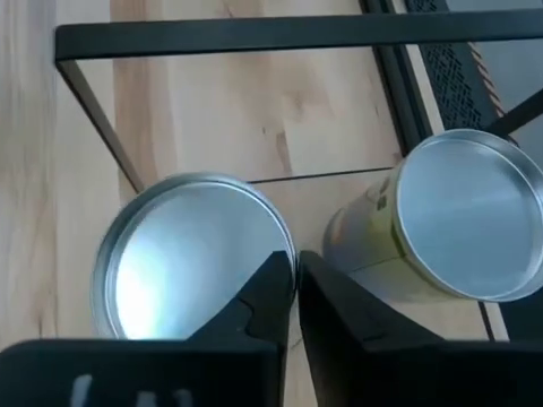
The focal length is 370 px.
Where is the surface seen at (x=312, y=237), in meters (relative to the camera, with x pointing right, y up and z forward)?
(0.026, -0.022, 0.231)

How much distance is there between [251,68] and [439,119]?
0.539 feet

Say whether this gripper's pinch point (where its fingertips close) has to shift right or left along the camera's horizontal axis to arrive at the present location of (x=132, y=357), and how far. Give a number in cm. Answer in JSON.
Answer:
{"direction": "left", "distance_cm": 1.9}

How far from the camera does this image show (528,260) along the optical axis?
142mm

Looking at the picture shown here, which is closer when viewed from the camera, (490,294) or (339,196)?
(490,294)

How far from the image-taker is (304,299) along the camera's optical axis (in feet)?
0.29

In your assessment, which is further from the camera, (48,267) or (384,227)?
(48,267)

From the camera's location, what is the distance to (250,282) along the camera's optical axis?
0.08 metres

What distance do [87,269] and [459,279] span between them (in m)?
0.23

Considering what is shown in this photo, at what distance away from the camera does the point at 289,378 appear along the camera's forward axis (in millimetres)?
205

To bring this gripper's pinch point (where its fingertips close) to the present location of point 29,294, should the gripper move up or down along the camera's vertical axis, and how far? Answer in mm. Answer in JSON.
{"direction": "down", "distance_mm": 42}

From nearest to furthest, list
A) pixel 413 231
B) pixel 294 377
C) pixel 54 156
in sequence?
pixel 413 231
pixel 294 377
pixel 54 156

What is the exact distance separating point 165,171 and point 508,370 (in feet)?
0.87

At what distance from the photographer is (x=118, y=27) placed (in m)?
0.10

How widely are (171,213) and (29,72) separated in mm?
254

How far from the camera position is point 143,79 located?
29.6cm

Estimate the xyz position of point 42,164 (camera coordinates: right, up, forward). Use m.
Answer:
(-0.169, 0.029, 0.264)

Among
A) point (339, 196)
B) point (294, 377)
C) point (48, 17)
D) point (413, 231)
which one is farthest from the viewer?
point (48, 17)

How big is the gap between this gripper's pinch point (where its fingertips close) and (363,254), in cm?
7.3

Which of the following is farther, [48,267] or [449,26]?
[48,267]

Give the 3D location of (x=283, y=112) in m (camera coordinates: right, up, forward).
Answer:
(0.010, 0.076, 0.308)

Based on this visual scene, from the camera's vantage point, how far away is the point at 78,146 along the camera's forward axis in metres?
0.27

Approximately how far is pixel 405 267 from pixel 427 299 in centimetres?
2.4

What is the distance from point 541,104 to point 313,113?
0.538 feet

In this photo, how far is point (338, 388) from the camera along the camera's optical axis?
6.7 centimetres

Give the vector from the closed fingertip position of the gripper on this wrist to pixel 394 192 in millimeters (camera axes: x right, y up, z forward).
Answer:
(41, 24, 34)

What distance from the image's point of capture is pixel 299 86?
317 mm
